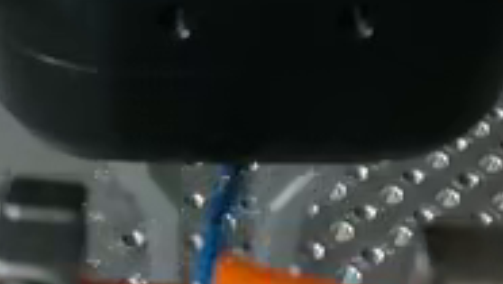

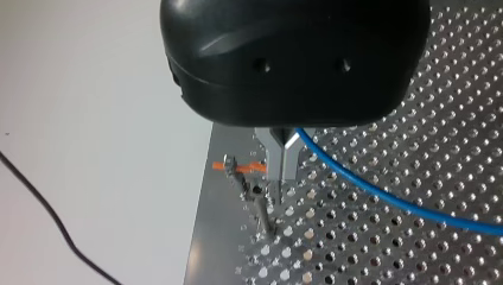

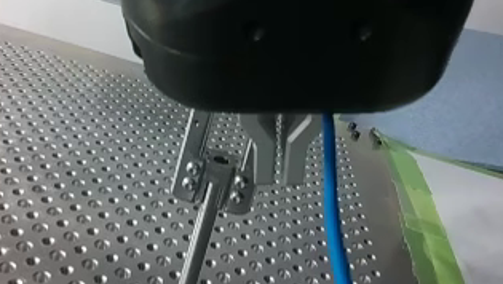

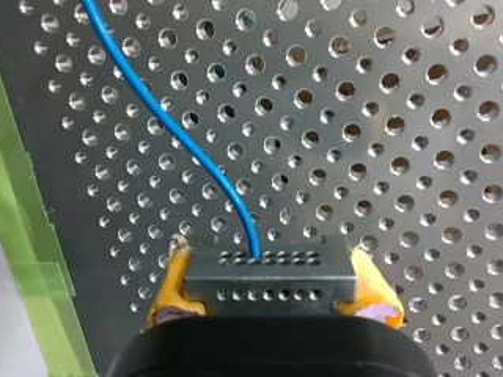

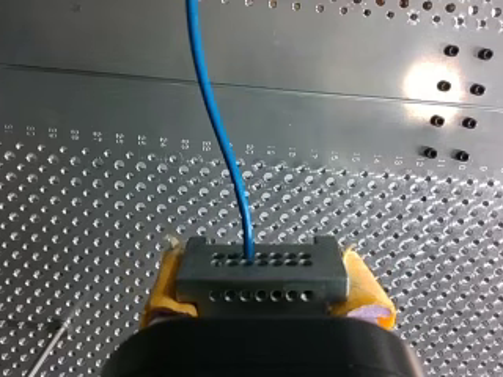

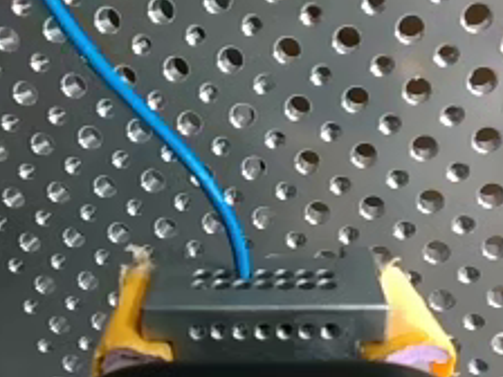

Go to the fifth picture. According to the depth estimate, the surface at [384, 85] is 423 millimetres from the camera.
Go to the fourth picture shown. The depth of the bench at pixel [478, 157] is 220 millimetres.
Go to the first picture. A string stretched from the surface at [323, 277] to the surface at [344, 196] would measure 40 millimetres.
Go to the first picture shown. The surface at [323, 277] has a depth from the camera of 265 millimetres.
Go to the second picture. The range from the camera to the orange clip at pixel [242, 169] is 205 millimetres.
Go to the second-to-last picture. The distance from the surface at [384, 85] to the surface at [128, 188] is 253 millimetres.
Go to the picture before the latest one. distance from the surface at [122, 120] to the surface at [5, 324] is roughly 254 millimetres
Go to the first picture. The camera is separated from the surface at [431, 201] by 300 millimetres.
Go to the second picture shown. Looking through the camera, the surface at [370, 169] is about 362 millimetres away.
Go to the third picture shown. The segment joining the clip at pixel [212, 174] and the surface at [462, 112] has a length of 677 millimetres.
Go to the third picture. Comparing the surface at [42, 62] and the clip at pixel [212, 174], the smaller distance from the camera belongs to the clip at pixel [212, 174].
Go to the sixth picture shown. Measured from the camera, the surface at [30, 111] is 255 millimetres away.
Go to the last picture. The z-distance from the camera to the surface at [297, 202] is 248 millimetres.
